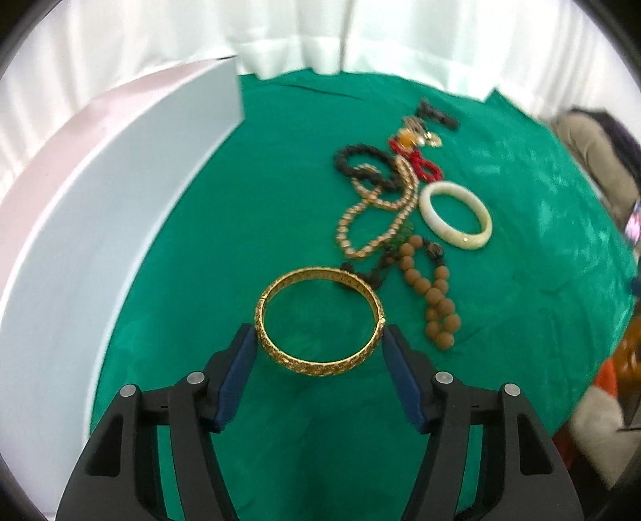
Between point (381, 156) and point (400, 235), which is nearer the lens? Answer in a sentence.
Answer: Point (400, 235) sits closer.
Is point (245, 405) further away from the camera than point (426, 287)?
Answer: no
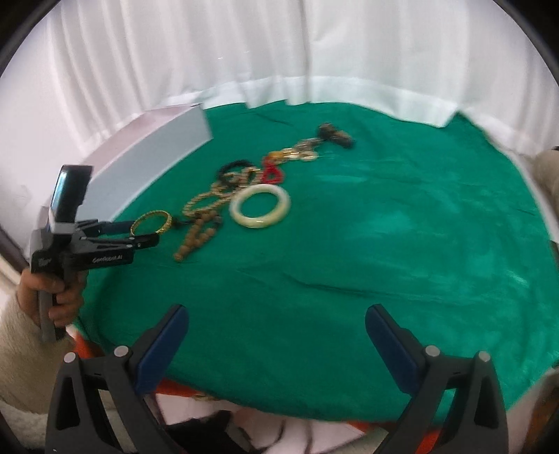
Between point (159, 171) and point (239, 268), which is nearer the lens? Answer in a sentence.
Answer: Point (239, 268) sits closer.
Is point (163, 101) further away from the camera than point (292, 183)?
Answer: yes
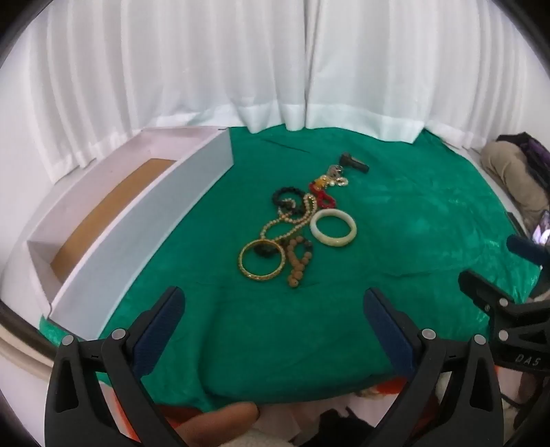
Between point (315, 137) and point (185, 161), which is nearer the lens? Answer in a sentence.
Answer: Point (185, 161) sits closer.
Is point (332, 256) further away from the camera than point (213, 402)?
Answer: yes
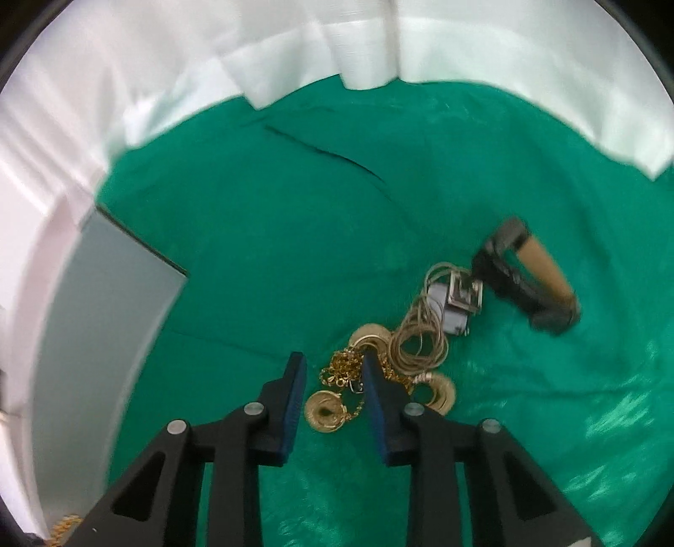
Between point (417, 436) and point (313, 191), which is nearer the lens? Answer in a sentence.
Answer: Point (417, 436) sits closer.
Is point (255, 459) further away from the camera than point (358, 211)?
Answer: no
